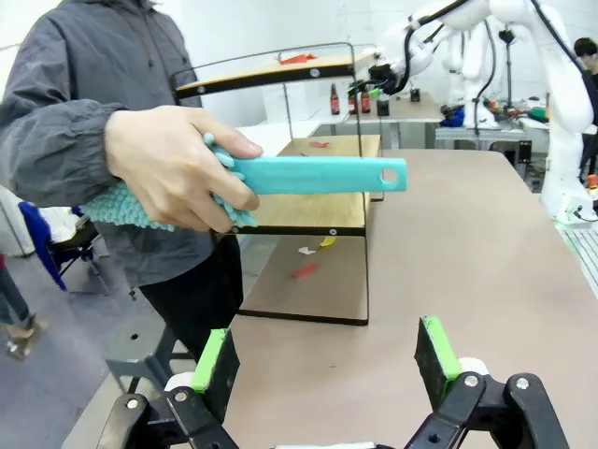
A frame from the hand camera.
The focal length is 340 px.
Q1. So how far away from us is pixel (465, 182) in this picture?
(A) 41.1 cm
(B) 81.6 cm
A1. (B)

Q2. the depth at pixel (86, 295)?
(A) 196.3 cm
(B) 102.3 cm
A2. (A)

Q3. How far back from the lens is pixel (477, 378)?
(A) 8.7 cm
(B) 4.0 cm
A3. (A)

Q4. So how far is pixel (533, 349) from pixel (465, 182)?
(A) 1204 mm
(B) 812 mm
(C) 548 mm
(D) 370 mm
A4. (C)

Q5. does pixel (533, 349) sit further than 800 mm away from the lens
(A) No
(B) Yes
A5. (A)

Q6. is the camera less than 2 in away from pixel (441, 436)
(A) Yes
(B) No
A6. (B)

